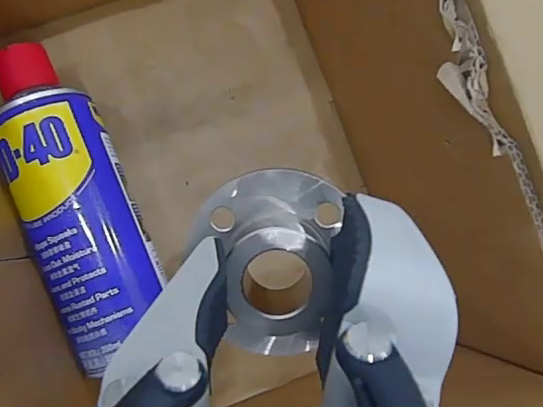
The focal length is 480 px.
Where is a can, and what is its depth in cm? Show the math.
Position in the image: (91, 246)
Opposite edges: (21, 223), (125, 182)
Apparent size = √((125 − 21)² + (223 − 182)²) = 112 px
Real size ≈ 6.0 cm
Depth = focal length × real size ÷ apparent size = 480 × 6.0 ÷ 112 = 25.7 cm
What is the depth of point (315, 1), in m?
0.300
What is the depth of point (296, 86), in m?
0.332
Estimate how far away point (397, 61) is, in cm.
24.1
